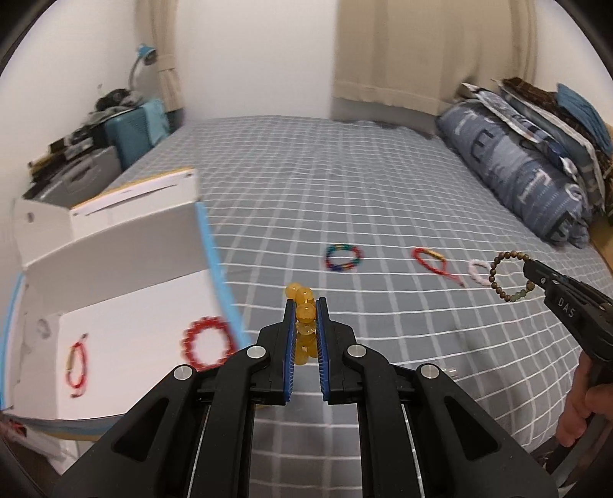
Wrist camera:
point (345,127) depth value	99.6 cm
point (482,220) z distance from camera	51.7 cm
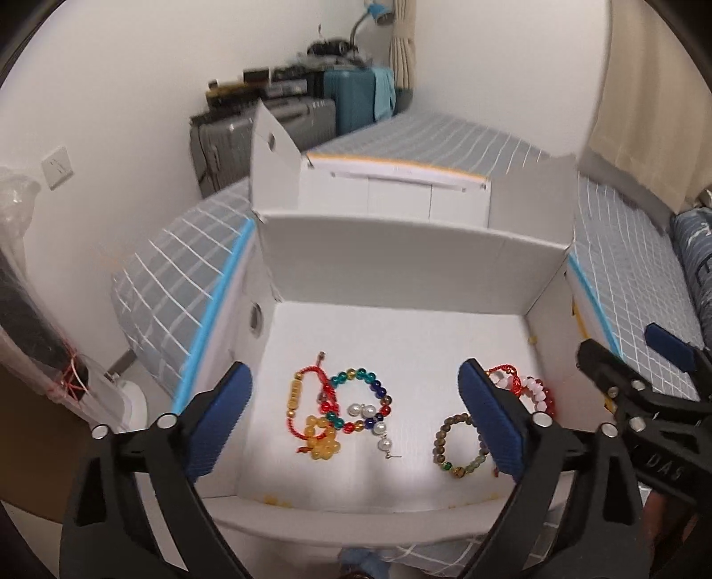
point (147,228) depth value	67.3 cm
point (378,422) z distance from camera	22.6 cm
